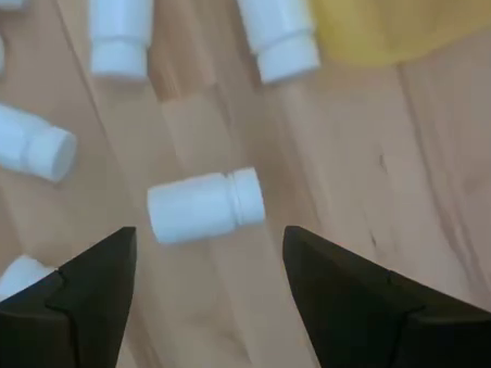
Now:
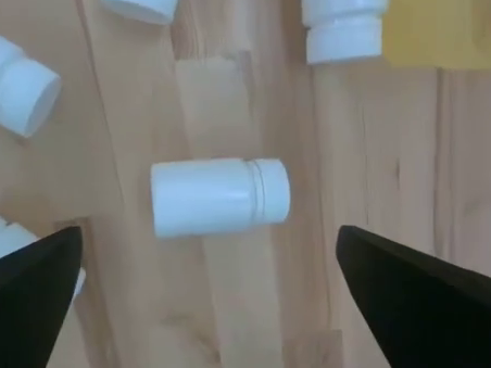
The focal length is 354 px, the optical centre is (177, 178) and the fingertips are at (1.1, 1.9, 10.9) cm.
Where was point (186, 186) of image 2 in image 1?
[173, 201]
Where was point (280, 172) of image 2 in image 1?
[252, 178]
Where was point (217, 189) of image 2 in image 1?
[198, 199]
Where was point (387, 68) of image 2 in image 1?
[344, 72]
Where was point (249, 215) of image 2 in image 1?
[231, 218]
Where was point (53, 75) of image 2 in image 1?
[66, 134]
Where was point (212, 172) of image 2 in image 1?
[194, 186]
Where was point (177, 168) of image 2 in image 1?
[167, 189]
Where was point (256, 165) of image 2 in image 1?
[232, 176]
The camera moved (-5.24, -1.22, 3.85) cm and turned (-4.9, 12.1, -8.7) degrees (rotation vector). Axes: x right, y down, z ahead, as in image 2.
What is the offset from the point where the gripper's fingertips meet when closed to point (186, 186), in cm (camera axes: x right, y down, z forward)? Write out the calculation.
Match in image 1: (173, 201)
Lens distortion: small
With the camera's turn undone = (173, 201) rotated by (4.9, -12.1, 8.7) degrees = (96, 164)
Disparity in x = 96 - 186 = -90 px
Pixels from centre = 96 - 177 = -81 px
Depth = (focal length * move right - pixels from centre * move ahead) / disparity = (354 * (-5.24) - (-81) * 3.85) / (-90) = (-1854.96 - (-311.85)) / (-90) = -1543.11 / (-90) = 17.1 cm
Right of the camera = (x - centre x) * depth / focal length = (186 - 177) * 17.1 / 354 = 0.4 cm
Down from the camera = (y - centre y) * depth / focal length = (186 - 178) * 17.1 / 354 = 0.4 cm
Offset = (right, down, depth) - fingertips = (0.4, 0.4, 17.1) - (1.1, 1.9, 10.9) = (-0.7, -1.5, 6.2) cm
Between the fingers? no
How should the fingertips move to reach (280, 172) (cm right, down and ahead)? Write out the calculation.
Match in image 1: (252, 178)
Lens distortion: small
With the camera's turn undone = (252, 178) rotated by (4.9, -12.1, 8.7) degrees = (178, 154)
Disparity in x = 178 - 280 = -102 px
Pixels from centre = 178 - 177 = 1 px
Depth = (focal length * move right - pixels from centre * move ahead) / disparity = (354 * (-5.24) - 1 * 3.85) / (-102) = (-1854.96 - 3.85) / (-102) = -1858.81 / (-102) = 18.2 cm
Right of the camera = (x - centre x) * depth / focal length = (280 - 177) * 18.2 / 354 = 5.3 cm
Down from the camera = (y - centre y) * depth / focal length = (172 - 178) * 18.2 / 354 = -0.3 cm
Offset = (right, down, depth) - fingertips = (5.3, -0.3, 18.2) - (1.1, 1.9, 10.9) = (4.2, -2.2, 7.3) cm
Between the fingers? no
